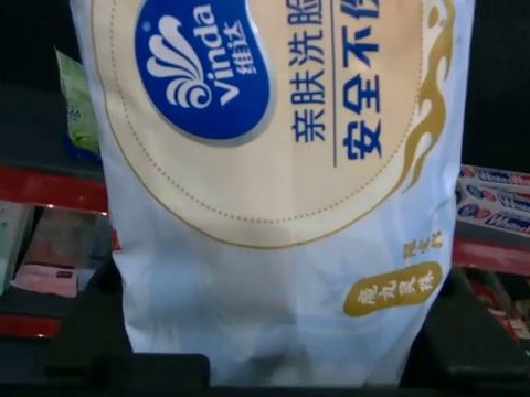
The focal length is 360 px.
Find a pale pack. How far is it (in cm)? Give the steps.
Location: (496, 210)
Opposite edges: (516, 234), (526, 198)
Size in the image = √((526 − 516)² + (234 − 198)²) = 37 px
Actual size ≈ 5.1 cm
Depth = focal length × actual size / size in the image = 360 × 5.1 / 37 = 49.6 cm
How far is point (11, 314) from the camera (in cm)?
66.7
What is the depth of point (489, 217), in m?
0.47
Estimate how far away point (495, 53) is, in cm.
60.5
